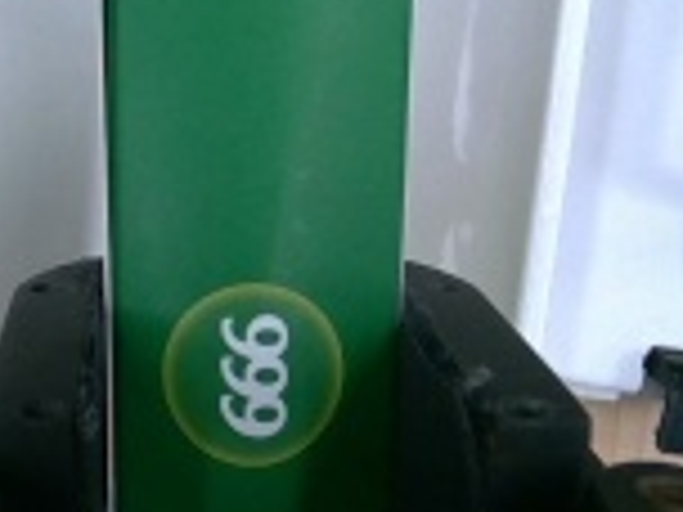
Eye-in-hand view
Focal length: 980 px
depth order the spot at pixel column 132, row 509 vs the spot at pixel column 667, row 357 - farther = The spot at pixel column 667, row 357.
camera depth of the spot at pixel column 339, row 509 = 3.7in.
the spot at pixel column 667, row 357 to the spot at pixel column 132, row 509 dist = 11.6in.
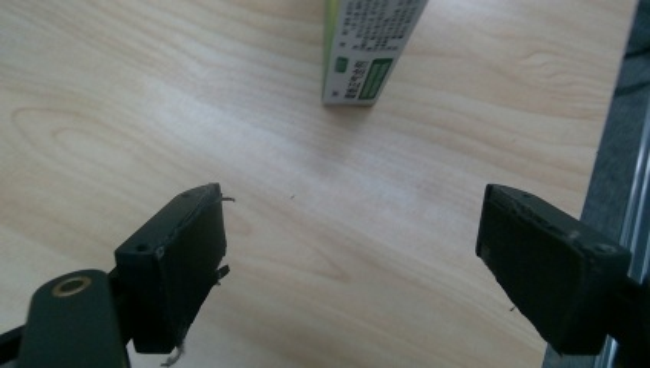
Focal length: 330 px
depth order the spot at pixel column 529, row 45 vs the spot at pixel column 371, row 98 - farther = The spot at pixel column 529, row 45.
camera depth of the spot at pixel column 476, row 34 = 7.4in.
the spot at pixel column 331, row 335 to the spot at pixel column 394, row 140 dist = 3.8in.
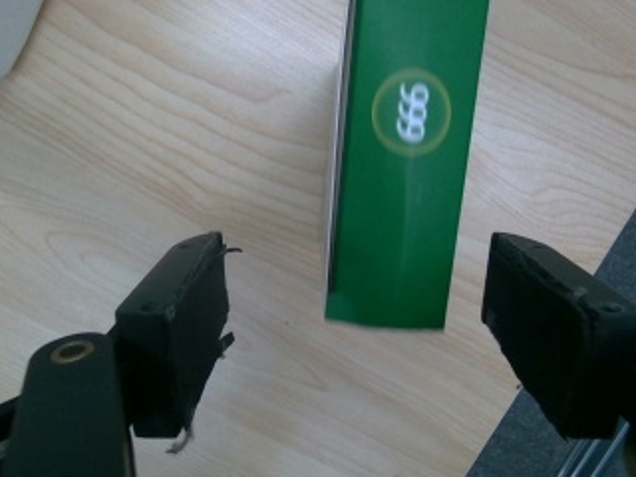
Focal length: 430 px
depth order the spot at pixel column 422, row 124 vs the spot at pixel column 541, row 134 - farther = The spot at pixel column 541, row 134.
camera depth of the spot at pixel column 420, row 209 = 3.5in.
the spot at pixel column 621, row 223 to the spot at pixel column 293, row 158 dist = 7.3in.
